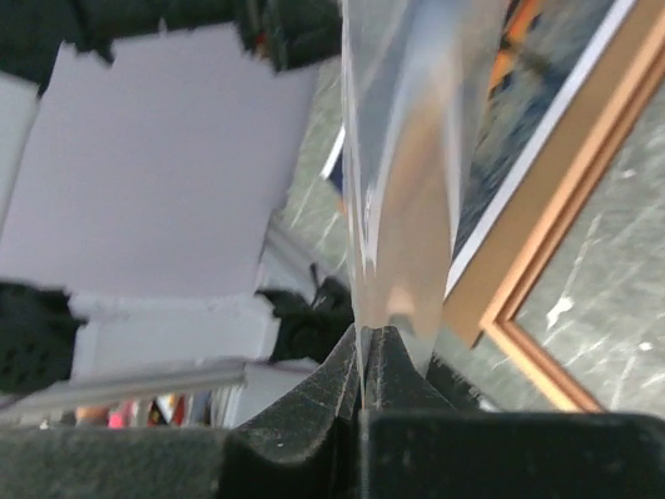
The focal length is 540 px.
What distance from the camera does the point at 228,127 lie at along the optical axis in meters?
0.811

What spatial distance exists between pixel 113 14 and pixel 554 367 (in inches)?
17.95

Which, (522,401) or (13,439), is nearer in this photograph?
(13,439)

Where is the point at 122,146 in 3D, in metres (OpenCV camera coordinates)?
(-0.272, -0.135, 0.751)

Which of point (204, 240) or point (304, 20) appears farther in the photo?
point (204, 240)

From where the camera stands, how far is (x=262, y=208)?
0.904 m

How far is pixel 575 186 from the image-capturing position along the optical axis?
463 millimetres

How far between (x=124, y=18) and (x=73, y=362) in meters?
0.281

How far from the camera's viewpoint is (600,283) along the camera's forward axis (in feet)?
1.451

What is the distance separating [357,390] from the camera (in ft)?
0.308

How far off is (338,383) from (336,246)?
26.53 inches

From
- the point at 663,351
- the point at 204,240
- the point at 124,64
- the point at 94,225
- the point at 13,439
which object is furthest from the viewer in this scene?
the point at 204,240

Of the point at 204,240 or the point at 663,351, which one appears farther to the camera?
the point at 204,240

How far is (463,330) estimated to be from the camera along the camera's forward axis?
0.567 meters

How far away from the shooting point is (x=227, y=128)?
81.1 centimetres

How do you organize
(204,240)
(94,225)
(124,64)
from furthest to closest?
(204,240) > (94,225) > (124,64)

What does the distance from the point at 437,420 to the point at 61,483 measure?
2.2 centimetres

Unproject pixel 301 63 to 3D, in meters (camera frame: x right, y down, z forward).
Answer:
(-0.023, -0.146, 0.437)

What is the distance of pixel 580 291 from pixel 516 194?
0.115m

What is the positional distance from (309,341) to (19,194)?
0.408 meters

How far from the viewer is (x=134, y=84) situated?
72.5 centimetres

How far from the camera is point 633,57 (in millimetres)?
423

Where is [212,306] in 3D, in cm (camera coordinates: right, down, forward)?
(-12.0, 5.9, 57.1)
